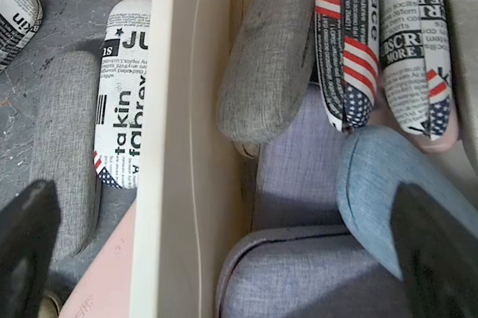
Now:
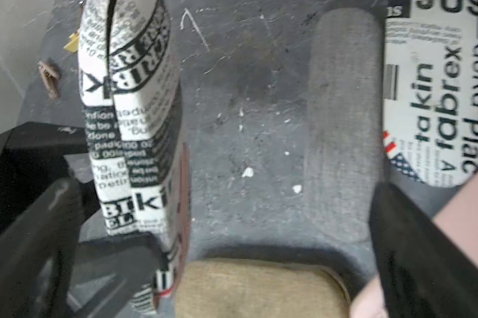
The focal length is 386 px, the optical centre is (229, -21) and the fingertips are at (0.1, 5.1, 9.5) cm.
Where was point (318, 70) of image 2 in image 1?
[45, 109]
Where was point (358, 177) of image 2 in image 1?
[71, 196]
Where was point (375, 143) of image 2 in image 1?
[86, 164]
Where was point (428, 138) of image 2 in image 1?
[124, 150]
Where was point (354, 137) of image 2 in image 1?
[70, 162]
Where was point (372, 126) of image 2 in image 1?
[85, 149]
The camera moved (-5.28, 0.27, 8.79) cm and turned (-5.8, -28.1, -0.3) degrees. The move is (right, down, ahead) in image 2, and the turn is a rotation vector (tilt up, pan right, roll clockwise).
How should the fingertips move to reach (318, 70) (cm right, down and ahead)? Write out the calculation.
Match in image 1: (45, 109)
Lens distortion: small
With the camera's turn undone = (45, 109) rotated by (5.8, 28.1, 0.3) degrees = (248, 56)
Shift in x = 248 - 318 = -70 px
Pixels from centre = 248 - 229 = 19 px
Depth = (focal length * move right - pixels from centre * move ahead) / shift = (386 * (-5.28) - 19 * 8.79) / (-70) = (-2038.08 - 167.01) / (-70) = -2205.09 / (-70) = 31.5 cm
Right of the camera ~ 7.3 cm
Down from the camera ~ 7.0 cm
Offset = (right, down, depth) - fingertips = (7.3, 7.0, 31.5) - (0.1, 5.1, 9.5) = (7.2, 1.9, 22.0) cm
Between the fingers? no
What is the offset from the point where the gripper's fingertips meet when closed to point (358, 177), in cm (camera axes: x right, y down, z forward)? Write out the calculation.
Match in image 1: (71, 196)
Lens distortion: small
With the camera's turn undone = (71, 196) rotated by (5.8, 28.1, 0.3) degrees = (270, 134)
Shift in x = 270 - 358 = -88 px
Pixels from centre = 270 - 229 = 41 px
Depth = (focal length * move right - pixels from centre * move ahead) / shift = (386 * (-5.28) - 41 * 8.79) / (-88) = (-2038.08 - 360.39) / (-88) = -2398.47 / (-88) = 27.3 cm
Right of the camera ~ 9.2 cm
Down from the camera ~ 13.1 cm
Offset = (right, down, depth) - fingertips = (9.2, 13.1, 27.3) - (0.1, 5.1, 9.5) = (9.1, 8.0, 17.8) cm
Between the fingers? no
